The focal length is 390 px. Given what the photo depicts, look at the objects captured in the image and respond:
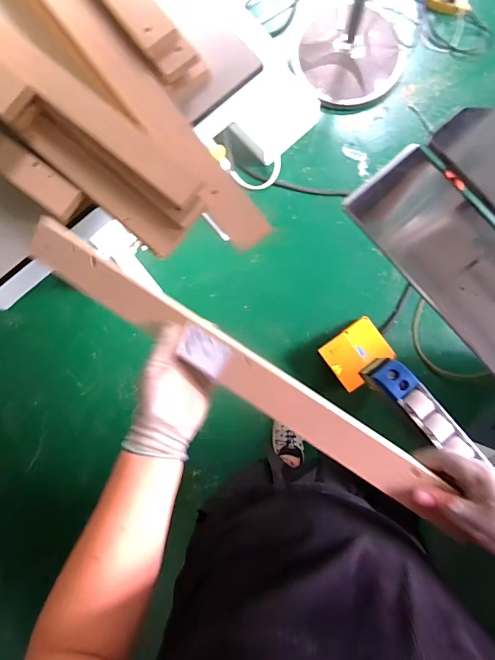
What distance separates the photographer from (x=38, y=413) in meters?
1.463

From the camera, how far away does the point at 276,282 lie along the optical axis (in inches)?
58.11

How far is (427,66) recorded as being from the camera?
4.836 feet

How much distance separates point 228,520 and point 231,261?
42.20 inches

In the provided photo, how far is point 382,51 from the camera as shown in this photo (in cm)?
145.1

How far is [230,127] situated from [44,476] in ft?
4.831

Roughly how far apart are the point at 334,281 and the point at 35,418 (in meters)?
1.229

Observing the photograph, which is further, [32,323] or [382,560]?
[32,323]

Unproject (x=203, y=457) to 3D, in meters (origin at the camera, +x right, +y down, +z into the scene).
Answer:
(-0.158, 0.463, 1.422)

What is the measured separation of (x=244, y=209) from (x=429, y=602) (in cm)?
50.5

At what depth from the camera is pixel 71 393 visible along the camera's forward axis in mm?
1482

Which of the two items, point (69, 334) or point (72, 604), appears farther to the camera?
point (69, 334)

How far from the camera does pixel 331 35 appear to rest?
1.524 m

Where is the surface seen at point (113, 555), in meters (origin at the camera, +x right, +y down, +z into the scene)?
(-0.135, 0.226, 0.394)

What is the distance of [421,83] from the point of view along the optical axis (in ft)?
4.832

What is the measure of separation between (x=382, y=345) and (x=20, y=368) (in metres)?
1.341

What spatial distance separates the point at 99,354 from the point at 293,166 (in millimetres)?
1037

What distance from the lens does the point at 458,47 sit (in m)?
1.476

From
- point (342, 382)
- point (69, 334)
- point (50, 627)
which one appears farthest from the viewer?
point (69, 334)

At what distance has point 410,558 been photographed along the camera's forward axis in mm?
416

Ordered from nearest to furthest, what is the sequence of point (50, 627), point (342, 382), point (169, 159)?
1. point (50, 627)
2. point (169, 159)
3. point (342, 382)

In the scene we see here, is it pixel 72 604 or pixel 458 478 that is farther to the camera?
pixel 458 478

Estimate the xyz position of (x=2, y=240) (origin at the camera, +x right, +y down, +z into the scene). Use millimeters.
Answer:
(-390, -142, 622)
